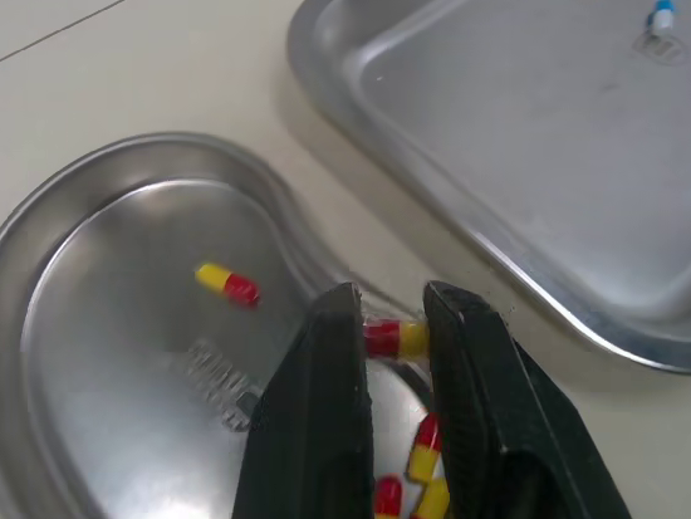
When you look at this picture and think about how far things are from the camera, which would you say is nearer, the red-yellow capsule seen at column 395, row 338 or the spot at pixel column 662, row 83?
red-yellow capsule seen at column 395, row 338
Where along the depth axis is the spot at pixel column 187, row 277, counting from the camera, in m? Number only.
0.175
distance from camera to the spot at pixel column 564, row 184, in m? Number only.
0.192
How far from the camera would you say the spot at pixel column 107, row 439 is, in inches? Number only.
6.0
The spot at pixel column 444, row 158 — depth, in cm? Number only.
19.8
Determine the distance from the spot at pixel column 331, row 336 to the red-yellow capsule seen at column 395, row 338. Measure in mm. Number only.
25
